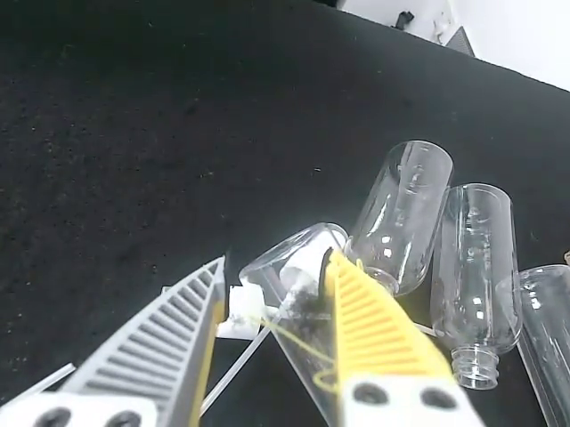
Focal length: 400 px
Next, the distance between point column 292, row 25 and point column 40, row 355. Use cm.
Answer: Roughly 30.7 centimetres in a straight line.
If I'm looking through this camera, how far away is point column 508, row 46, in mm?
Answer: Maybe 1073 millimetres.
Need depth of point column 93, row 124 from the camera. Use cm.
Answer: Maybe 23.0 centimetres.
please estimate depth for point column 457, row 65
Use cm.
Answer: The depth is 39.7 centimetres.
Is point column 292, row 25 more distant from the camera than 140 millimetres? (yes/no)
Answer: yes
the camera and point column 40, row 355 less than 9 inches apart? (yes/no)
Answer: yes
